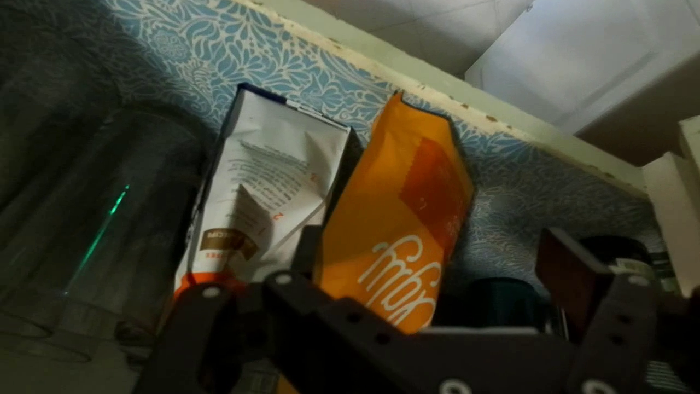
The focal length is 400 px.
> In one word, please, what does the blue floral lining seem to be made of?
Paper
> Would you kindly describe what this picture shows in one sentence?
A dark gripper reaches over a shelf or drawer lined with blue floral paper, holding an orange packet, a white packet, clear containers and some dark items.
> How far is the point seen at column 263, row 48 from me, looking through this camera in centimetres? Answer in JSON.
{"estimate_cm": 21.6}
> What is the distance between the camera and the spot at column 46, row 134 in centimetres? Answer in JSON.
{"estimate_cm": 23.8}
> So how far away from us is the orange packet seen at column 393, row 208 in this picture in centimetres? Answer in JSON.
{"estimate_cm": 21.8}
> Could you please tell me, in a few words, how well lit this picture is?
Rather dim, with dark shadows.
